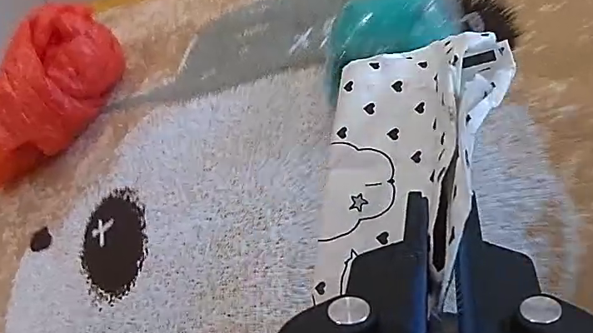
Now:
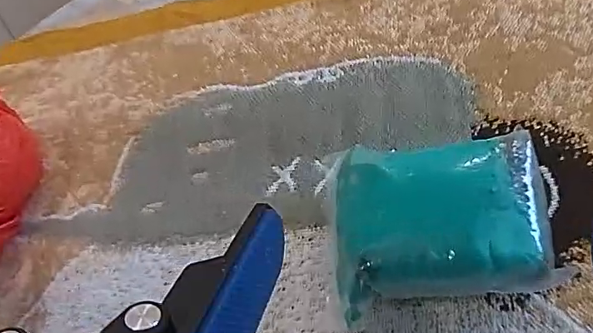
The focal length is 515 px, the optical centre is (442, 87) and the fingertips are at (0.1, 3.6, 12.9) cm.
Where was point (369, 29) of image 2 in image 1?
out of view
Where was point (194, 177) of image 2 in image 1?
[239, 51]
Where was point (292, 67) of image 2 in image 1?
out of view
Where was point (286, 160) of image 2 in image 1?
[304, 30]
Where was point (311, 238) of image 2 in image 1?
[315, 71]
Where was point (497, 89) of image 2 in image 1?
out of view
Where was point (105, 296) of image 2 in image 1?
[168, 133]
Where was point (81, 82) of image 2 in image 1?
[157, 12]
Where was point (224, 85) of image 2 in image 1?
out of view
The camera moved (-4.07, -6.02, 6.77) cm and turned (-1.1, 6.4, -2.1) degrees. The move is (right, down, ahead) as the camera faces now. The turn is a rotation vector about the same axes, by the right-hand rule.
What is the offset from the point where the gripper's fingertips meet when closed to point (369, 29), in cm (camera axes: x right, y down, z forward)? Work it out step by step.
Match in image 1: out of view, so can't triangulate
Estimated depth ≈ 19.8 cm
Right of the camera = (x - centre x) * depth / focal length = (369 - 442) * 19.8 / 515 = -2.8 cm
Down from the camera = (y - centre y) * depth / focal length = (29 - 87) * 19.8 / 515 = -2.2 cm
From the fingertips = (right, down, depth) - fingertips = (-2.8, -2.2, 19.8) - (0.1, 3.6, 12.9) = (-2.9, -5.8, 6.9) cm
Between the fingers? no
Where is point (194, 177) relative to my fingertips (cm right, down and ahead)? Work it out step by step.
Match in image 1: (239, 51)
Lens distortion: too large to triangulate
Estimated depth ≈ 16.7 cm
Right of the camera ≈ -8.9 cm
Down from the camera ≈ 3.2 cm
From the fingertips = (right, down, depth) - fingertips = (-8.9, 3.2, 16.7) - (0.1, 3.6, 12.9) = (-9.0, -0.4, 3.8) cm
Between the fingers? no
